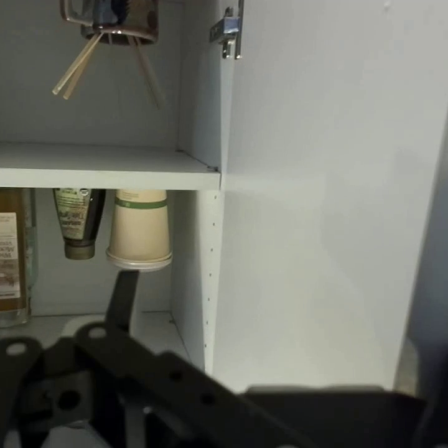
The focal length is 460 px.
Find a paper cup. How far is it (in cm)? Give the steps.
Location: (140, 229)
Endpoints: (111, 229), (169, 230)
Size in the image = √((169 - 111)² + (230 - 229)²) = 58 px
Physical size ≈ 7.5 cm
Depth = focal length · physical size / size in the image = 460 · 7.5 / 58 = 59.5 cm
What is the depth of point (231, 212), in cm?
45.9
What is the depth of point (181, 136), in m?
0.700
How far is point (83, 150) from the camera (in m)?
0.628
